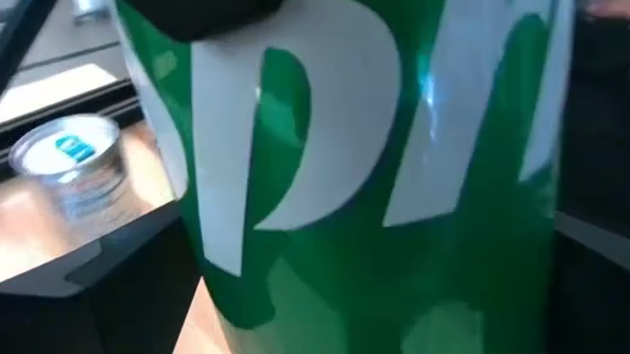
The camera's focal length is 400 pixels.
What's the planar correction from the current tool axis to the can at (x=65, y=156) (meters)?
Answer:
Left 0.144 meters, down 0.026 meters.
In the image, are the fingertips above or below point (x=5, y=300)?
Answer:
Above.
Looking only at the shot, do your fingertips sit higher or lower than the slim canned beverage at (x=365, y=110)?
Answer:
Lower.
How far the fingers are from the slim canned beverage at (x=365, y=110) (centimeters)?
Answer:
6.4 centimeters.
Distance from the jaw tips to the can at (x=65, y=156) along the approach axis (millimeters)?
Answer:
97 millimeters.
